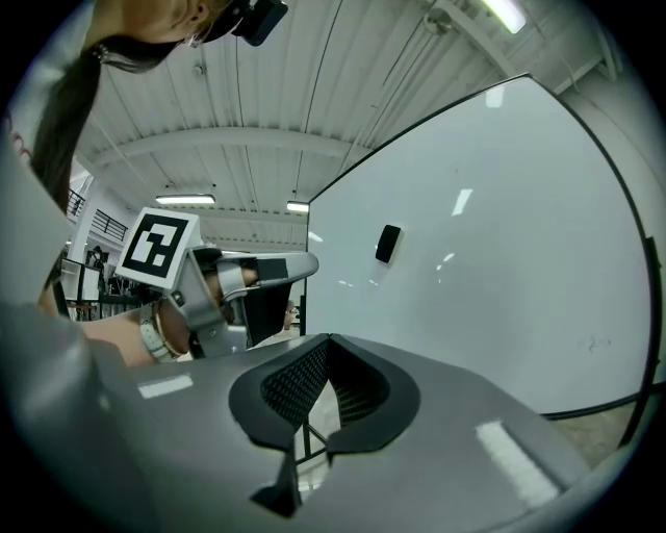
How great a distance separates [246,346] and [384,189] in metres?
0.56

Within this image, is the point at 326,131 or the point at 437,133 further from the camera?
the point at 326,131

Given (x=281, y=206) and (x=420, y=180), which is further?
(x=281, y=206)

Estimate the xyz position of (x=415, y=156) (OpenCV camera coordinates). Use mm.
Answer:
(261, -337, 409)

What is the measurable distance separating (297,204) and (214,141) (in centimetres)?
135.3

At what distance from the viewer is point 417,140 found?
400 mm

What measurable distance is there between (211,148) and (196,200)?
874 mm

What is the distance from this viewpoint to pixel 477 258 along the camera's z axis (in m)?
0.27

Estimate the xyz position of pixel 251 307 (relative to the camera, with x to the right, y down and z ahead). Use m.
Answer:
(-0.086, 0.047, 0.150)

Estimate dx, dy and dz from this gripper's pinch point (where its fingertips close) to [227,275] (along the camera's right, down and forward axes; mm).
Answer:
(-79, -43, 6)

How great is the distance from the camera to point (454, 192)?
32.3 centimetres

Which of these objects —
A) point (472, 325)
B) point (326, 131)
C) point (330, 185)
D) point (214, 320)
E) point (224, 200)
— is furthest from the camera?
point (224, 200)

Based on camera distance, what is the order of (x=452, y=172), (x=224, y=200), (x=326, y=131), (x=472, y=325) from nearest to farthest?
1. (x=472, y=325)
2. (x=452, y=172)
3. (x=326, y=131)
4. (x=224, y=200)

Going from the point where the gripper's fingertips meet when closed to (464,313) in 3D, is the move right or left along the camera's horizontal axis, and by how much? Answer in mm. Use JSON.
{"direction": "right", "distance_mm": 296}

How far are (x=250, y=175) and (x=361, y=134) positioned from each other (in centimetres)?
164.9

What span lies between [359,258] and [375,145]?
70.51 inches

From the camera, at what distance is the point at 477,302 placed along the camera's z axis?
26.1 centimetres

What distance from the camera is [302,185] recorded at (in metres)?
2.29

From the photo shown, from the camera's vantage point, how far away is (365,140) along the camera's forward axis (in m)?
1.53

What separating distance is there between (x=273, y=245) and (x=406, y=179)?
13.426ft

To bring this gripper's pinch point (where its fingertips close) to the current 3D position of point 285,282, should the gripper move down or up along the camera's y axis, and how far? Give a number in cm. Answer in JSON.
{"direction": "up", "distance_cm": 3.6}

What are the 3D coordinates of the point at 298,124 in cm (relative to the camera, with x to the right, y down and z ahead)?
(-37.3, -145.5, 131.4)

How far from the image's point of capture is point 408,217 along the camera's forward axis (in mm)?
420

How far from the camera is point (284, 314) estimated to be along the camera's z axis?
18.6 cm

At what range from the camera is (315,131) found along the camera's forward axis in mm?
1419

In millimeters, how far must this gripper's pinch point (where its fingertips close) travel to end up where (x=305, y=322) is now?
683
